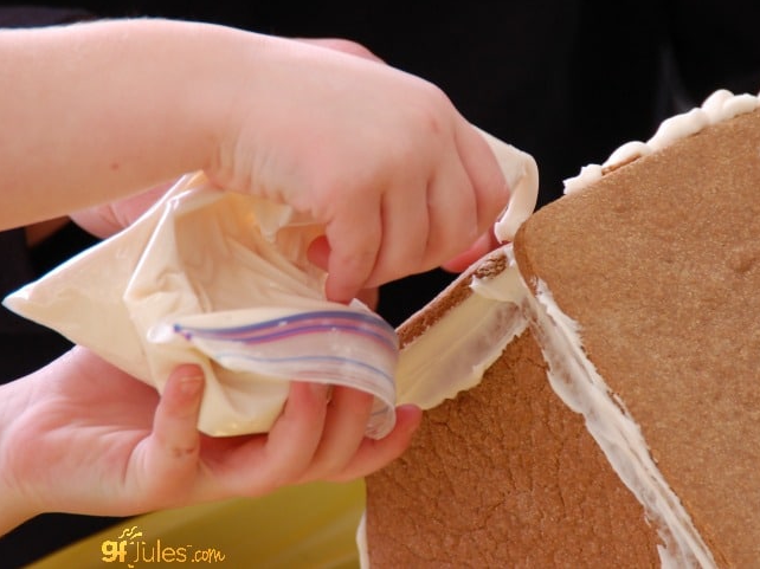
- Between the plastic zip-top bag at (232, 304) and the spot at pixel (174, 414), how far is it in cm? No need to be exact.
- Straight line: 4 centimetres.
- Please report the distance between the lens and the spot at pixel (174, 414). Answer in cm. No need to be exact.
- Its depth is about 48 centimetres.
- How far does the camera sit from the plastic zip-top bag at (232, 304) in cm? No need to be exact.
- 50 centimetres or so.
- In three-dimensional space, how far apart are the spot at pixel (639, 244) and the spot at pixel (155, 297) in cm? No need to be exact.
- Looks like 15 centimetres.
- Tell me the distance from the viewpoint to the spot at pixel (234, 5). Answer in cm. No need to be exact.
- I'd estimate 74 centimetres.
- Depth to the spot at pixel (639, 244), please. Answer in cm. No need to be exact.
- Somewhere near 51 centimetres.
